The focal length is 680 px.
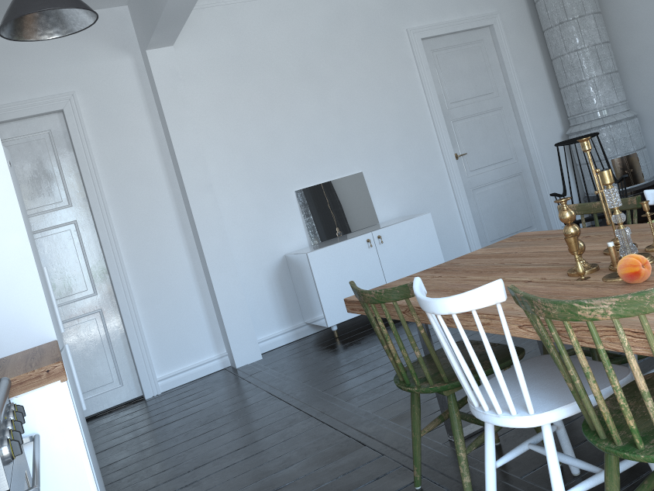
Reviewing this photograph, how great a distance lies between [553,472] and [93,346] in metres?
4.26

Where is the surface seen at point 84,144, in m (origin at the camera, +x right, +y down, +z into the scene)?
(-1.90, -0.79, 5.37)

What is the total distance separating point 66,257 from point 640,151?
5.45 m

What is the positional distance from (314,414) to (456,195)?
336 centimetres

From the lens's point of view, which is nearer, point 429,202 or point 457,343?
point 457,343

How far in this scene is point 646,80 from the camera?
22.0 feet

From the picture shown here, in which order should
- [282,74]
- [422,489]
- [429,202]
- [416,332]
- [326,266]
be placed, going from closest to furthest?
[422,489]
[416,332]
[326,266]
[282,74]
[429,202]

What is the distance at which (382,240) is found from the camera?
5.74 meters

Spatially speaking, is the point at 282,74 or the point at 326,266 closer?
the point at 326,266

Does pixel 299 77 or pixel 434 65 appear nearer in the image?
pixel 299 77

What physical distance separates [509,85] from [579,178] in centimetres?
129

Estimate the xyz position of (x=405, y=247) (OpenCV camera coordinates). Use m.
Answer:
(0.67, 0.02, 5.82)

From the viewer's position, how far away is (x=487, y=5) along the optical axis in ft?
22.7

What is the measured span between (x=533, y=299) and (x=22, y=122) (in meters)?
4.73

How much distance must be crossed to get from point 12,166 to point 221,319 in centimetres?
260

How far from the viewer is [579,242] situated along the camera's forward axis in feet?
7.12

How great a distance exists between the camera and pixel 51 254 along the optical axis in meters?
5.34

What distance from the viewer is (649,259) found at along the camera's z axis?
6.74 feet

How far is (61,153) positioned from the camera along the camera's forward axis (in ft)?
17.6

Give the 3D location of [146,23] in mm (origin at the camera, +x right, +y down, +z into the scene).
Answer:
(-1388, -1695, 5125)

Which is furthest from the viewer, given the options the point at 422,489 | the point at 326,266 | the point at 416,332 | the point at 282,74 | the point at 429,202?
the point at 429,202

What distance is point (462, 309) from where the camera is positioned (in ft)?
6.26

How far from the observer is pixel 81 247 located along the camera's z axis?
5.43 metres
